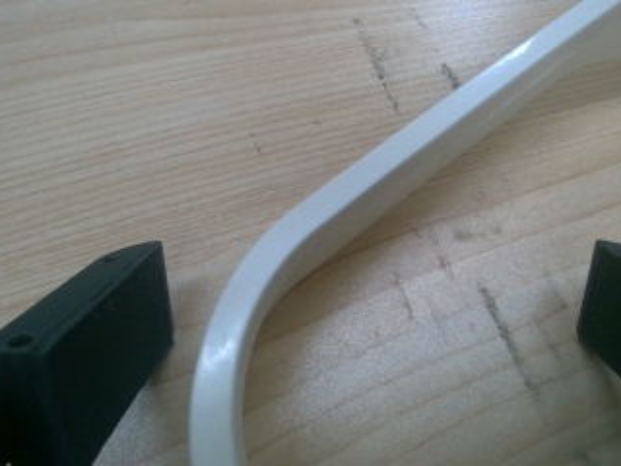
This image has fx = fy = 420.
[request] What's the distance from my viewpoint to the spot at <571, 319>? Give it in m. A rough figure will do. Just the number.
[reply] 0.10
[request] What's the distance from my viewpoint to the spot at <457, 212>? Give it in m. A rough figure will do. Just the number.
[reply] 0.11
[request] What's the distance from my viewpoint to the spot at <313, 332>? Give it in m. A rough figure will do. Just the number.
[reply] 0.10
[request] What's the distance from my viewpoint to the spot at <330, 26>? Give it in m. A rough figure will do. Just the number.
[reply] 0.14
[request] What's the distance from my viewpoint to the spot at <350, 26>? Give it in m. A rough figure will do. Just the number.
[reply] 0.14
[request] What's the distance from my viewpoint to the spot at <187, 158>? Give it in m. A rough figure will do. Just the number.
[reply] 0.12
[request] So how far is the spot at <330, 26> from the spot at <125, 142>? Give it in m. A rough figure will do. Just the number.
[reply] 0.08
